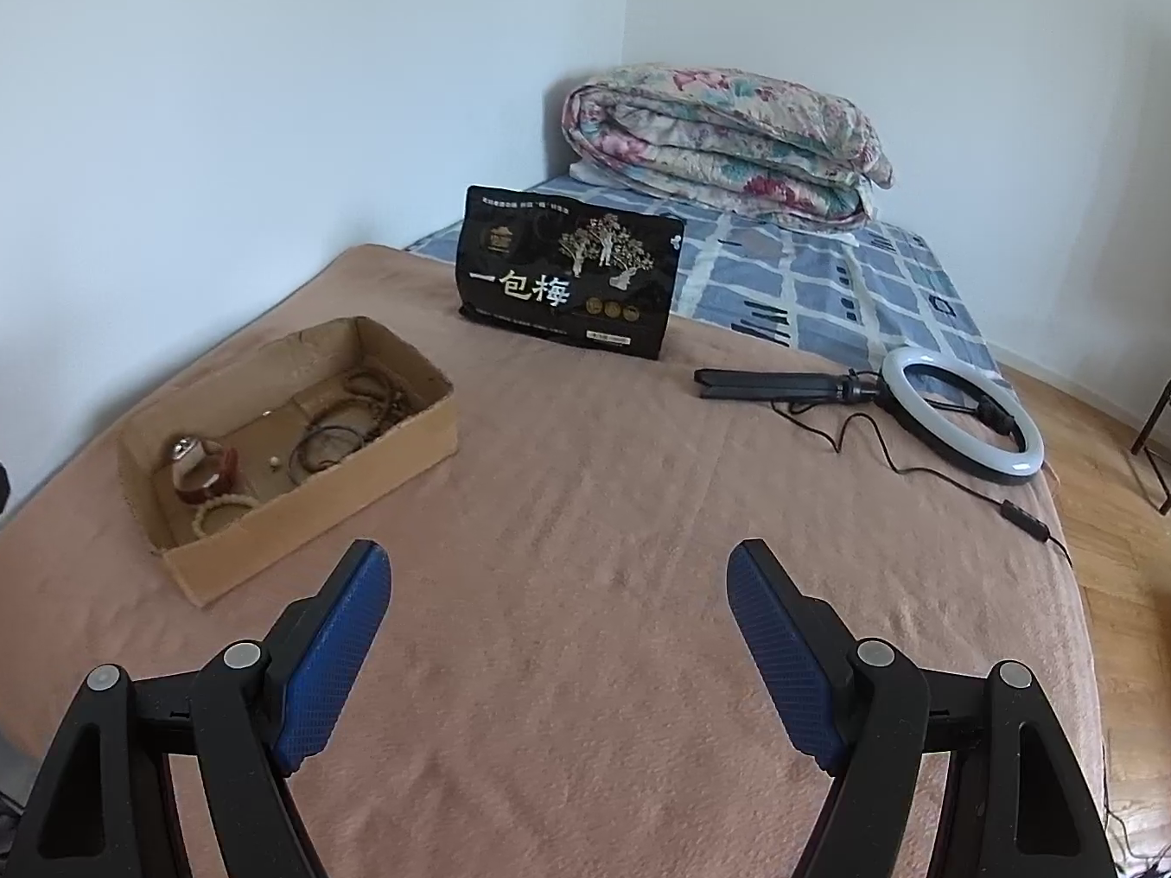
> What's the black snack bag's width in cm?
About 14.8 centimetres.
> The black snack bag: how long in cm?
Around 23.2 centimetres long.
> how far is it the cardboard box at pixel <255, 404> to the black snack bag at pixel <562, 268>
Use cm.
approx 33.0 centimetres
